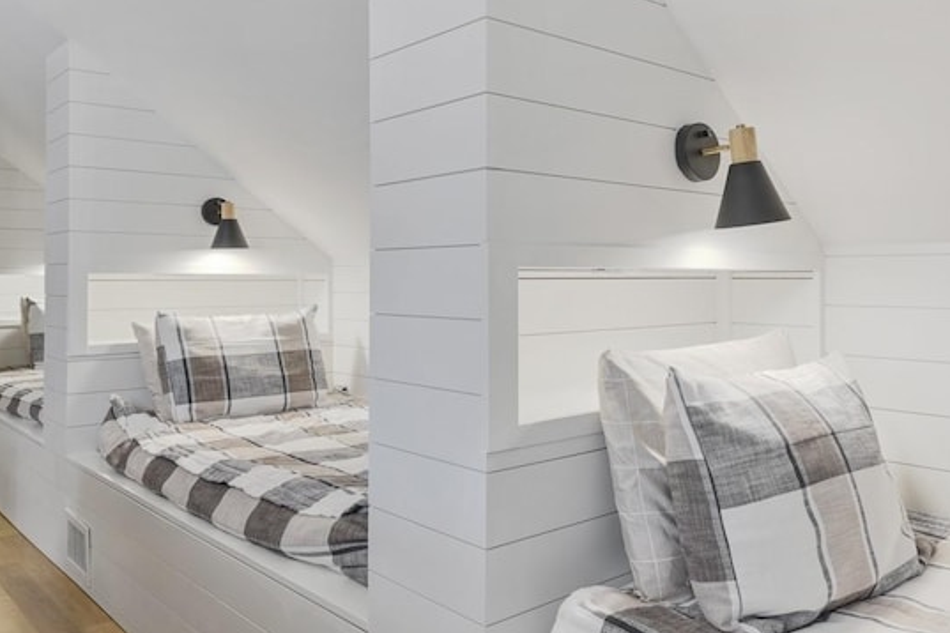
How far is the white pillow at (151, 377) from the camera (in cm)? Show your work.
Edge pixels: (141, 324), (164, 419)
Physical size ≈ 35.3 cm
Size in the image = √((164 - 141)² + (419 - 324)²) = 98 px
Focal length ≈ 890 px
Distance from the camera = focal length · physical size / size in the image = 890 · 35.3 / 98 = 320.6 cm
